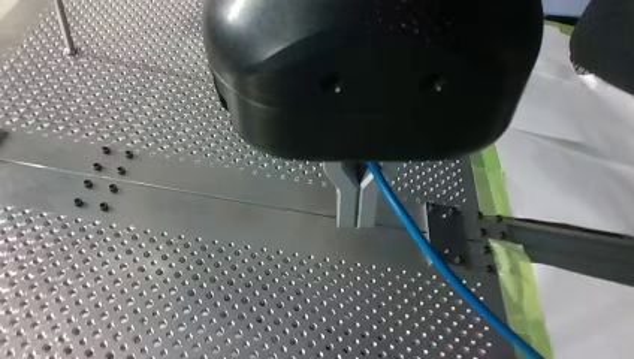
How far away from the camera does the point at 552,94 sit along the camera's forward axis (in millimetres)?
939

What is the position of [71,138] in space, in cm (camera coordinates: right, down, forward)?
(-33.7, -7.4, 61.2)

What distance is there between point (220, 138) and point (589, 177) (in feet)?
2.030

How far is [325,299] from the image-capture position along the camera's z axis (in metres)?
0.534

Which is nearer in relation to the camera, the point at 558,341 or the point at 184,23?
the point at 558,341

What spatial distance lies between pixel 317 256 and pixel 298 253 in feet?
0.082

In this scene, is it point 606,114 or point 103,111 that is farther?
point 606,114

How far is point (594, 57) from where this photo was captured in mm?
1016

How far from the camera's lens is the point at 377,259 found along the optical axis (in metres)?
0.584

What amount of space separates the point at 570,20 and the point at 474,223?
777mm

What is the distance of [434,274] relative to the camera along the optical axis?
1.924ft

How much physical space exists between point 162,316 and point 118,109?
1.085 ft

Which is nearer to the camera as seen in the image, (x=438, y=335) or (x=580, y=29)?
(x=438, y=335)

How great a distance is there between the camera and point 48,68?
689mm

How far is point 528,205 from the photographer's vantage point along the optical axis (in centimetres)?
69.8

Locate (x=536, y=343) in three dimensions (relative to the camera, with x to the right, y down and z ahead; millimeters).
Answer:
(259, 181, 552)

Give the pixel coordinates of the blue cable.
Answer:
(446, 271)

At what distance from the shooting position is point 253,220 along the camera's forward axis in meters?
0.585
